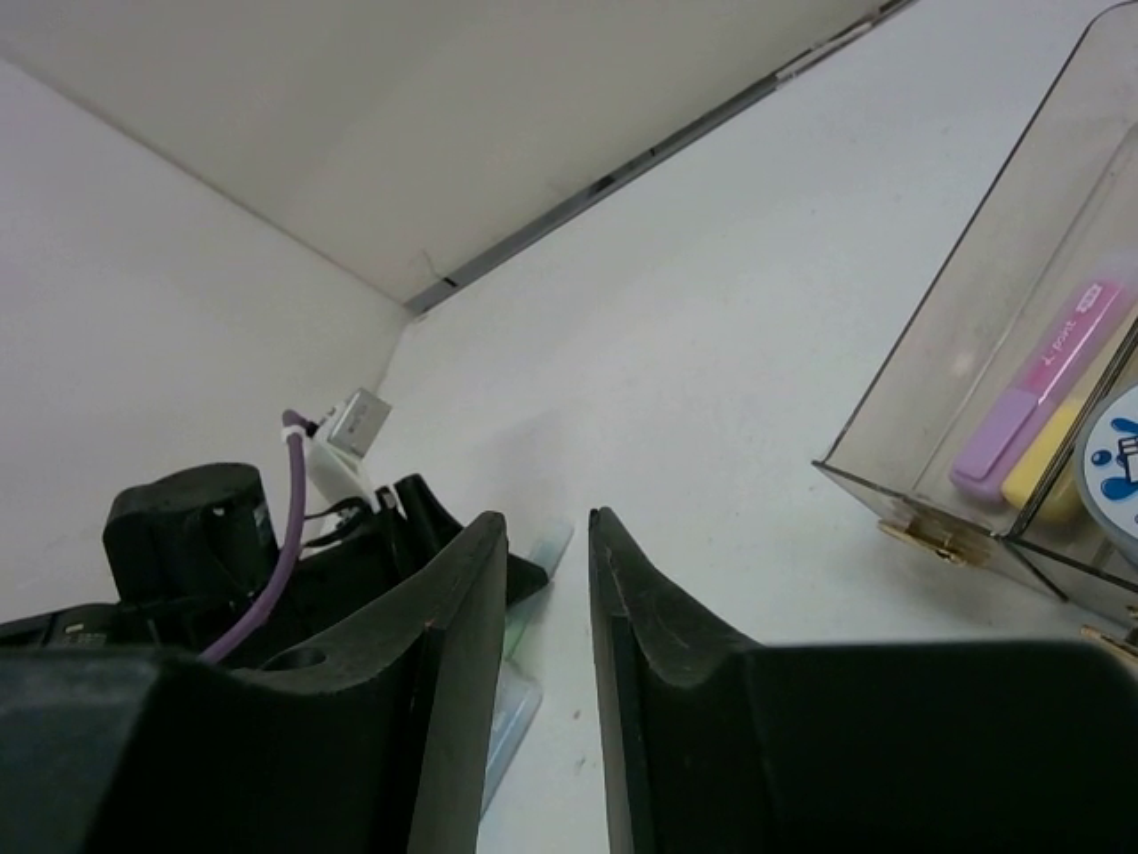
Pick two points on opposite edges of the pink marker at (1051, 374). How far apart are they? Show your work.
Real size ≈ 1.9 cm
Endpoints: (1030, 360), (1071, 388)
Size in the image = √((1071 − 1030)² + (388 − 360)²) = 50 px
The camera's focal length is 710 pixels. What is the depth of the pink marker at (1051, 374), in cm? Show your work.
Depth = focal length × real size / size in the image = 710 × 1.9 / 50 = 27.0 cm
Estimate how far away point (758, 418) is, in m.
0.407
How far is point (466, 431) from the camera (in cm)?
68.8
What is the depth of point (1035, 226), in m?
0.313
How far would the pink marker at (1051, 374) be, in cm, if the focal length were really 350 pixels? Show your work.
Depth = focal length × real size / size in the image = 350 × 1.9 / 50 = 13.3 cm
